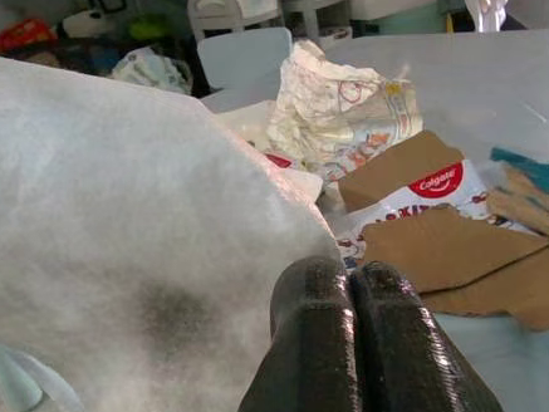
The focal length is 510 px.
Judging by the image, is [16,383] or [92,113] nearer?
[92,113]

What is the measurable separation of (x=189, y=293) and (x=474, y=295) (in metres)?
0.162

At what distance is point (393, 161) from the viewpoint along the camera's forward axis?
327 millimetres

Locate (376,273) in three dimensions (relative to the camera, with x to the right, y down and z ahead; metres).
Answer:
(0.018, 0.012, 0.088)

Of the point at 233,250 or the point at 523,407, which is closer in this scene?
the point at 233,250

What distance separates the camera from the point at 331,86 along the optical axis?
0.354 m

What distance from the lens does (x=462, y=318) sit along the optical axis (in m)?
0.218

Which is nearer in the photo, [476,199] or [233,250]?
[233,250]

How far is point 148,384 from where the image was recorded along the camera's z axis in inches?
4.39

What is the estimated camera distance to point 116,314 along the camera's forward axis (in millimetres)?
113

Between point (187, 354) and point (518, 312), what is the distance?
159 mm

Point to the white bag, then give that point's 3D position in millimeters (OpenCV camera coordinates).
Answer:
(68, 317), at (-45, 25, 113)

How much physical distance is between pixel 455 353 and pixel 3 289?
9.5cm

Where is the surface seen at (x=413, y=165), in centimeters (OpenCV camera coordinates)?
(8.8, -2.6, 32.0)

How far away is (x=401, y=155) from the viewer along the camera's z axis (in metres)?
0.328

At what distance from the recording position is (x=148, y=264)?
0.111m

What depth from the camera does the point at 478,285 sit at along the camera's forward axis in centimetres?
23.3

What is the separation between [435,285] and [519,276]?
3.9cm
